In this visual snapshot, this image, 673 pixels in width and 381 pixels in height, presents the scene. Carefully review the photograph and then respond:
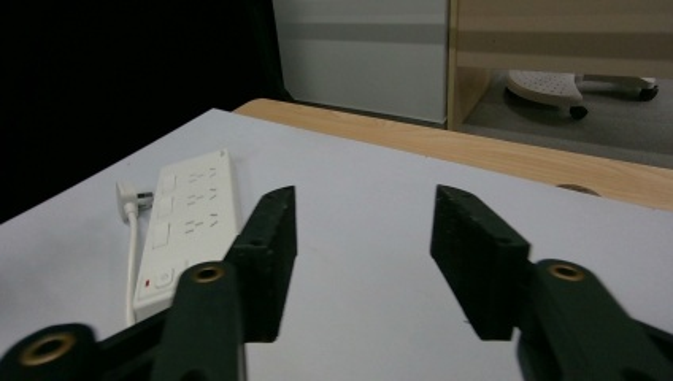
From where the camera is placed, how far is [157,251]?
30.2 centimetres

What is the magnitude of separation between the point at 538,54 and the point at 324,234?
120.8 cm

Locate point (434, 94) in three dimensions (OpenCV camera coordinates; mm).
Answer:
(402, -395, 1397)

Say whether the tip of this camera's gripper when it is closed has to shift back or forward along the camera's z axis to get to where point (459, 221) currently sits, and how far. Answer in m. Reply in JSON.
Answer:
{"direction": "back", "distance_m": 0.025}

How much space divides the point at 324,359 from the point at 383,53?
53.27 inches

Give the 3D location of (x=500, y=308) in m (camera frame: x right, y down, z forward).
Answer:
(0.036, 0.025, 0.074)

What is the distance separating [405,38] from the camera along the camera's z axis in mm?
1317

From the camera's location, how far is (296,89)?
1665 millimetres

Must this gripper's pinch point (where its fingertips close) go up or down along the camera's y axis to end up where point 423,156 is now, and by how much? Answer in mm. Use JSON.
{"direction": "up", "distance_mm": 49}

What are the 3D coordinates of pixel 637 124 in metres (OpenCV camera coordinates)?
(1.192, -0.264, 1.349)

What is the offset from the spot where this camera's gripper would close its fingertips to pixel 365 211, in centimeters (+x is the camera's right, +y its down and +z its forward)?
(2.1, 1.2, 22.5)

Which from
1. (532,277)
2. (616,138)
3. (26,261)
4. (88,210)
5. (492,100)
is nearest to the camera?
(532,277)

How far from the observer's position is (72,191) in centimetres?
46.1

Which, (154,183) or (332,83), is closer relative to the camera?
(154,183)

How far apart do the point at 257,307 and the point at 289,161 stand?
0.368 m

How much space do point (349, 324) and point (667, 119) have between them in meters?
1.739

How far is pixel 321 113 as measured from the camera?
57.1cm

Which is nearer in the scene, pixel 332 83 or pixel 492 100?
pixel 332 83

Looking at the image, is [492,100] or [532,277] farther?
[492,100]

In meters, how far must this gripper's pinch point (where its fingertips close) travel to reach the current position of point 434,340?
0.157

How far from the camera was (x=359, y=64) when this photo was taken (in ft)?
4.770

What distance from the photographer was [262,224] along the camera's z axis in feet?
0.268

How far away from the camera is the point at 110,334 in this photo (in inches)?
10.72

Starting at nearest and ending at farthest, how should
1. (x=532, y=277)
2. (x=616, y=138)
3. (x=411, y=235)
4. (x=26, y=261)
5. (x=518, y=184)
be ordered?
(x=532, y=277), (x=411, y=235), (x=518, y=184), (x=26, y=261), (x=616, y=138)

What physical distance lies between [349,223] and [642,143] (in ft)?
4.790

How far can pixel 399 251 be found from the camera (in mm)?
291

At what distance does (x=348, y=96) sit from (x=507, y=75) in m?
0.773
